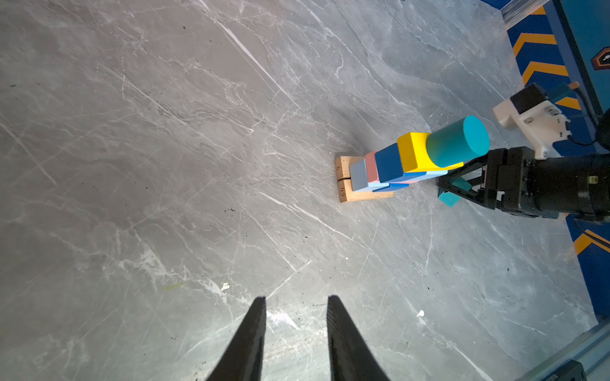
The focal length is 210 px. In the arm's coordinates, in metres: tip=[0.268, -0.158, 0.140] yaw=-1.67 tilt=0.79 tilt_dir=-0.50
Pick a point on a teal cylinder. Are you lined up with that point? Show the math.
Teal cylinder: pixel (457, 141)
Going straight down, the gripper lands at: (247, 274)
Gap right in the picture ≈ 0.129 m
Gap up in the picture ≈ 0.095 m
Picture right, in the arm's axes = (cos(yaw), sin(yaw)) = (cos(-1.67), sin(-1.67)) = (-0.099, -0.995)
Picture up, in the arm's axes = (-sin(yaw), cos(yaw)) = (0.995, -0.099)
Move = gap right × picture right + gap up × picture up = 0.129 × (-0.099, -0.995) + 0.095 × (0.995, -0.099) = (0.082, -0.138) m
Goal = tip + move = (0.268, -0.158) + (0.082, -0.138) = (0.350, -0.296) m
Length of the move = √(0.082² + (-0.138)²) = 0.161 m
Lined up (within 0.02 m)? 0.161 ≥ 0.02, so no
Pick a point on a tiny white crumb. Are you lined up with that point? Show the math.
Tiny white crumb: pixel (226, 286)
Going straight down, the gripper lands at: (247, 274)
Gap right in the picture ≈ -0.019 m
Gap up in the picture ≈ -0.009 m
Picture right, in the arm's axes = (cos(yaw), sin(yaw)) = (cos(-1.67), sin(-1.67)) = (-0.099, -0.995)
Picture up, in the arm's axes = (-sin(yaw), cos(yaw)) = (0.995, -0.099)
Move = gap right × picture right + gap up × picture up = -0.019 × (-0.099, -0.995) + (-0.009) × (0.995, -0.099) = (-0.007, 0.020) m
Goal = tip + move = (0.268, -0.158) + (-0.007, 0.020) = (0.261, -0.138) m
Length of the move = √((-0.007)² + 0.020²) = 0.021 m
Lined up (within 0.02 m)? 0.021 ≥ 0.02, so no
